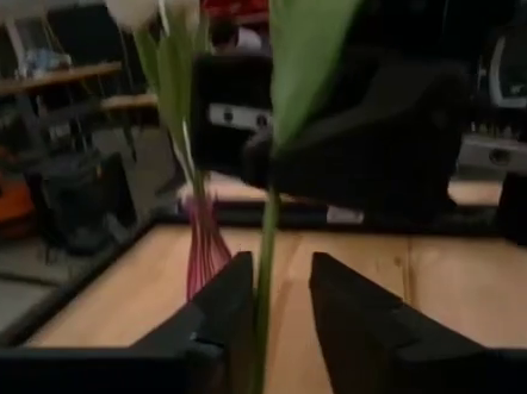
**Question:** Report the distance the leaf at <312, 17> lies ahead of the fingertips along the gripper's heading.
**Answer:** 2.0 centimeters

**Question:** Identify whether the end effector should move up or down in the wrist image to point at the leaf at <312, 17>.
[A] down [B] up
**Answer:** B

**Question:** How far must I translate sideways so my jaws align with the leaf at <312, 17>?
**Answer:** right: 0.6 centimeters

